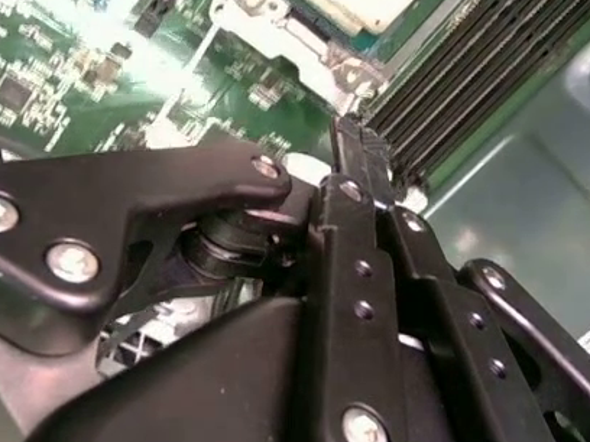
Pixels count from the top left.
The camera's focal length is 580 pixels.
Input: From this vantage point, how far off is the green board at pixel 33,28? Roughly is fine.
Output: 20 cm.
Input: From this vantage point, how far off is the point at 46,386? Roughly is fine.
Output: 7 cm.
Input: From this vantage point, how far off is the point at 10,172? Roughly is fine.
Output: 8 cm.
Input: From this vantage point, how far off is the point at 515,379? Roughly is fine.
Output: 9 cm.
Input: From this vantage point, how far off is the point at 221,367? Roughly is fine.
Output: 7 cm.
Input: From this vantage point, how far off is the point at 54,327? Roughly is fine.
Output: 7 cm.
